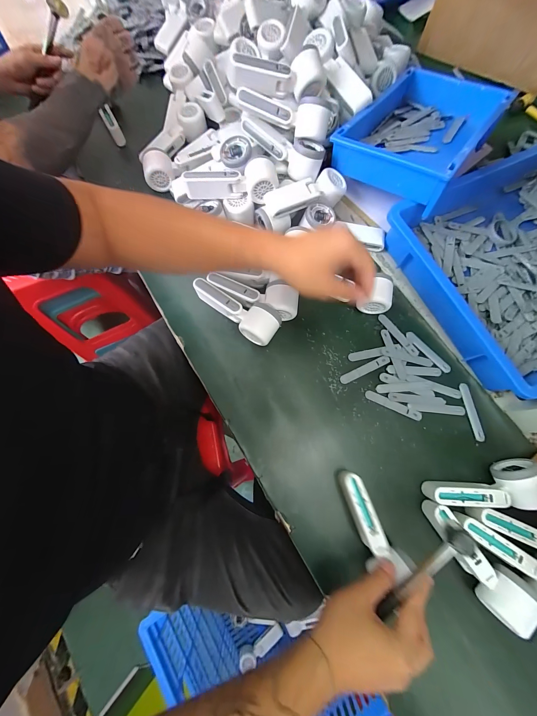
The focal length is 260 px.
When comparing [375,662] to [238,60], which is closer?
[375,662]

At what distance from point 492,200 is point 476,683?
2.716 feet

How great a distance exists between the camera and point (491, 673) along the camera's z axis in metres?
0.346

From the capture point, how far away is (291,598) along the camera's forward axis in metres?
0.433

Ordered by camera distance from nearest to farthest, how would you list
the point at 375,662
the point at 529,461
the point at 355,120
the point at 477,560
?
the point at 375,662 < the point at 477,560 < the point at 529,461 < the point at 355,120

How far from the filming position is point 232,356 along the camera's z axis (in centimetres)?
46.0

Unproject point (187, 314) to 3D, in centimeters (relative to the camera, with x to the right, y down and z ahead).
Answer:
(-15.1, -8.0, 47.8)

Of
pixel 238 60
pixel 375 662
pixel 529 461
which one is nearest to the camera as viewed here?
pixel 375 662

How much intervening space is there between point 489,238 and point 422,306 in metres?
0.212

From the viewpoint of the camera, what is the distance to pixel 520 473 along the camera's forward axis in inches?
14.55

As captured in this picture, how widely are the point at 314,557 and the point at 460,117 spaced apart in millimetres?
875

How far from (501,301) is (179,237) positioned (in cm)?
56.4

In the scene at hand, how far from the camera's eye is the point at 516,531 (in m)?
0.358

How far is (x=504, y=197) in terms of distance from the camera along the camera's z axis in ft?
1.827

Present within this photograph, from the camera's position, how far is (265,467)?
0.412 metres

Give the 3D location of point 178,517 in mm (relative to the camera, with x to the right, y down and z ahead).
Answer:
(-144, 255, 414)

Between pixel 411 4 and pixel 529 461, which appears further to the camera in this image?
pixel 411 4

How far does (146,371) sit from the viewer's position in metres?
0.503

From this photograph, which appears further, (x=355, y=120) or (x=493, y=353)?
(x=355, y=120)

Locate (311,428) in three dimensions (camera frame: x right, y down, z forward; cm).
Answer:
(7.2, 11.9, 43.3)

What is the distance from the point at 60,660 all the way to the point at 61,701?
0.102 meters

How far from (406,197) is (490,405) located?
1.293 feet

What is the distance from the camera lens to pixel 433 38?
2.316 feet
